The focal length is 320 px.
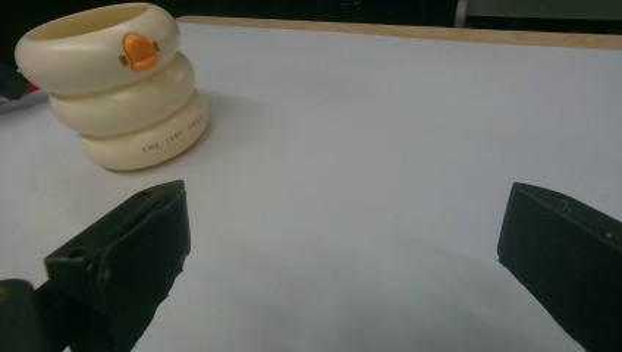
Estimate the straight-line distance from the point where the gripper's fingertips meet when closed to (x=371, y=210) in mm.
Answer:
82

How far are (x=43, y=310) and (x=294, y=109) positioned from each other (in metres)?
0.250

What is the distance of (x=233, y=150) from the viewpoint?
0.251 meters

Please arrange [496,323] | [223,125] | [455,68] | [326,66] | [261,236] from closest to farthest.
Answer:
[496,323] < [261,236] < [223,125] < [455,68] < [326,66]

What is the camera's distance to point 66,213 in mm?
221

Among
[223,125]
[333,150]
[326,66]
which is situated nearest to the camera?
[333,150]

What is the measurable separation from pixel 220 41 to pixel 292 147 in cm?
29.4

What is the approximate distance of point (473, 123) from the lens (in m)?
0.237

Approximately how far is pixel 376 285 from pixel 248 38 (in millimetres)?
404

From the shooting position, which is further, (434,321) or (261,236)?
(261,236)

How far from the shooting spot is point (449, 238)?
167mm

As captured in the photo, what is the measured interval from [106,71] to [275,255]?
151 millimetres

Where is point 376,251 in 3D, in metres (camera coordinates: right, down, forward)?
(0.034, 0.040, 0.167)

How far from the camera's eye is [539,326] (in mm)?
130

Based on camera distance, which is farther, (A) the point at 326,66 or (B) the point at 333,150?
(A) the point at 326,66

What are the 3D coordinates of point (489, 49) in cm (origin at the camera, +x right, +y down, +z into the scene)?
(18.5, -13.1, 32.8)

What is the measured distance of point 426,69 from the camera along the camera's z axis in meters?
0.311

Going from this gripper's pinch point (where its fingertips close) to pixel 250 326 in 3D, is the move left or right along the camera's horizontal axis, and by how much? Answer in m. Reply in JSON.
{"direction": "left", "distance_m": 0.037}

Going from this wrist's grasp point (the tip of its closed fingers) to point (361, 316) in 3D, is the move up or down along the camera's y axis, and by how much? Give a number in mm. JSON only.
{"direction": "down", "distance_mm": 57}

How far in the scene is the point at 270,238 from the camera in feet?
0.599

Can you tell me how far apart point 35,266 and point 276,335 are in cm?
15.8

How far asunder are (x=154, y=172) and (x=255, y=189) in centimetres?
8.8

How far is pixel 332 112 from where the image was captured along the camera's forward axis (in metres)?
0.274

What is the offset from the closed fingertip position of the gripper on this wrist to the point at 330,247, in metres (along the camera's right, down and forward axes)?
(0.002, 0.032, 0.061)

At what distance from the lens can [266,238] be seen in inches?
7.20

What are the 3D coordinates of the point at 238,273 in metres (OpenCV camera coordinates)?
(-0.038, 0.052, 0.168)

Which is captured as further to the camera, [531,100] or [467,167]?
[531,100]
